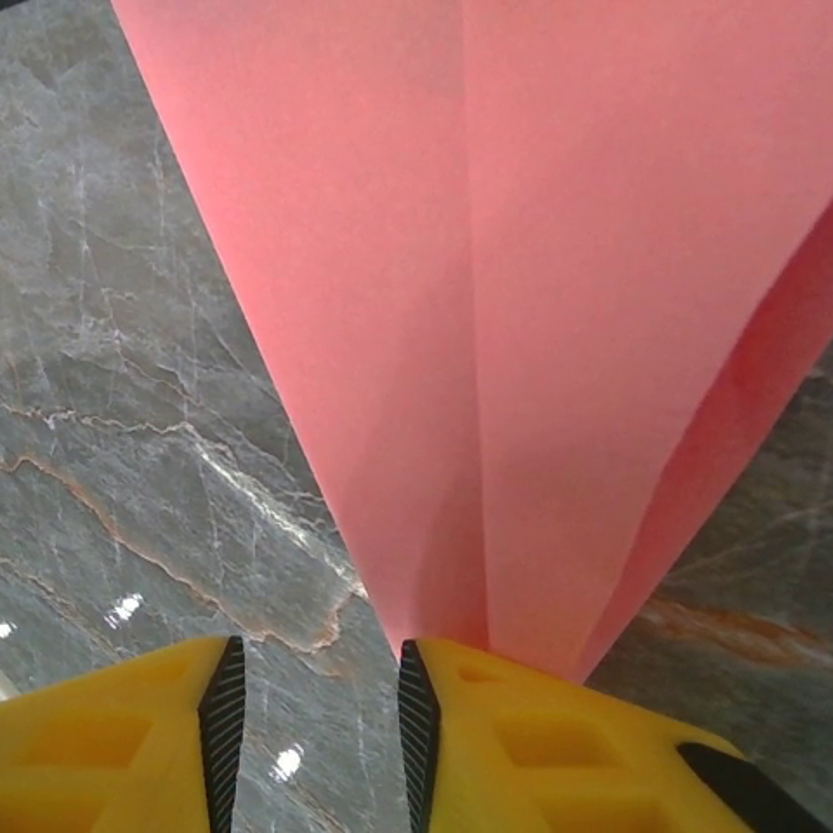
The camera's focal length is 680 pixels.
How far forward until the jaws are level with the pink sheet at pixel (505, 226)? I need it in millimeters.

9 millimeters

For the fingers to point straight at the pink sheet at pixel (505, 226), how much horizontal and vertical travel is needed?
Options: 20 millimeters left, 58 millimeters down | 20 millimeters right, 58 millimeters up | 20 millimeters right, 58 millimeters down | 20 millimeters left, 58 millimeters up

20 millimeters right, 58 millimeters up

